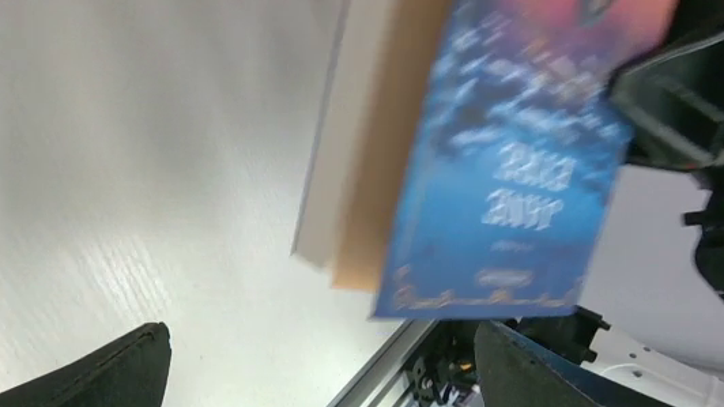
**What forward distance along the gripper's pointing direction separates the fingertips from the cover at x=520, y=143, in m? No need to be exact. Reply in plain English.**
Projected onto the approach axis, the distance from the fingertips to the cover at x=520, y=143 comes to 0.10 meters.

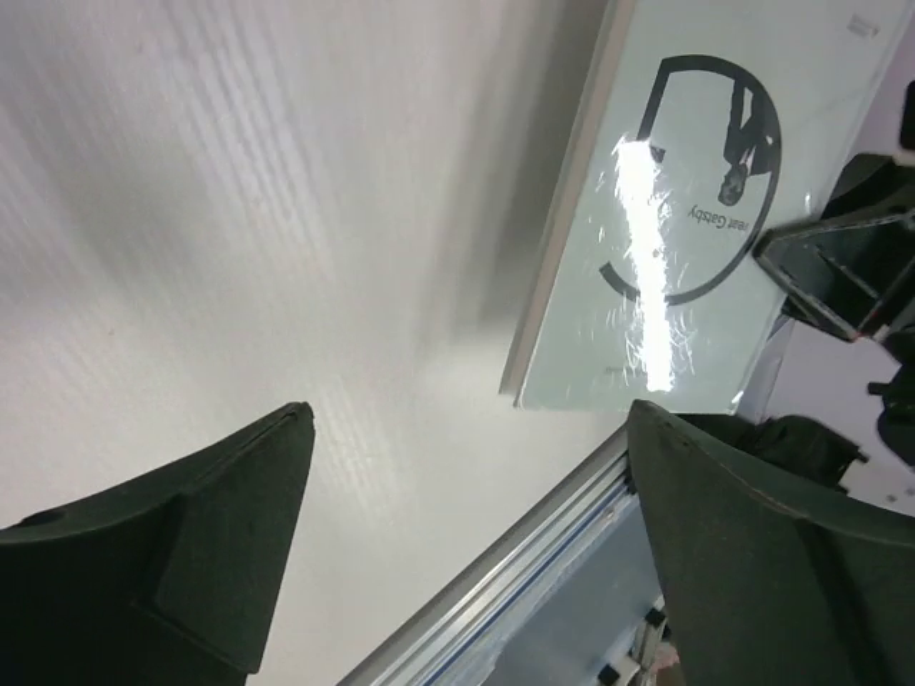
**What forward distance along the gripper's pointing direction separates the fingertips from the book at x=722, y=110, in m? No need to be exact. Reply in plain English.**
Projected onto the approach axis, the distance from the fingertips to the book at x=722, y=110 comes to 0.14 meters.

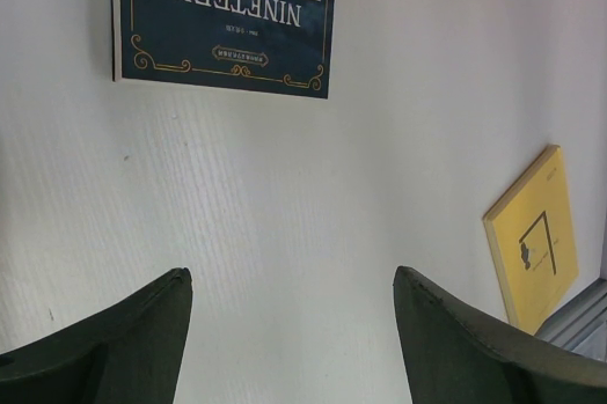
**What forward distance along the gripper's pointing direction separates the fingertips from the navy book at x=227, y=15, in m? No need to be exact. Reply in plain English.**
Projected onto the approach axis, the distance from the fingertips to the navy book at x=227, y=15 comes to 0.18 meters.

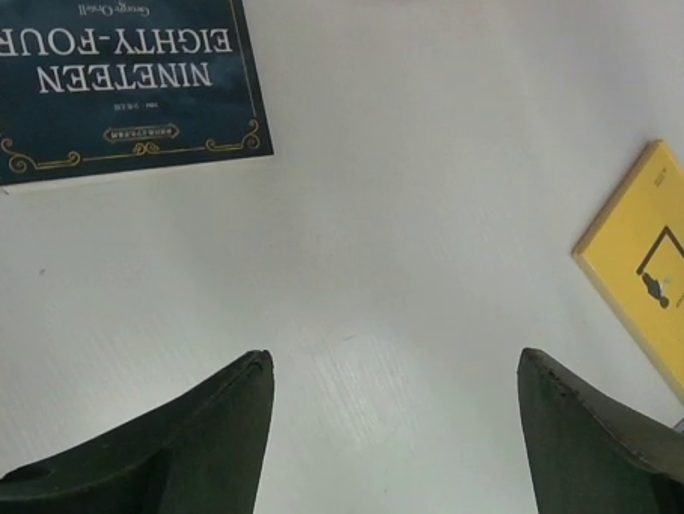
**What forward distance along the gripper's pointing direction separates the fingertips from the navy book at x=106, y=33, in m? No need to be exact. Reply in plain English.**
Projected onto the approach axis, the distance from the fingertips to the navy book at x=106, y=33 comes to 0.22 meters.

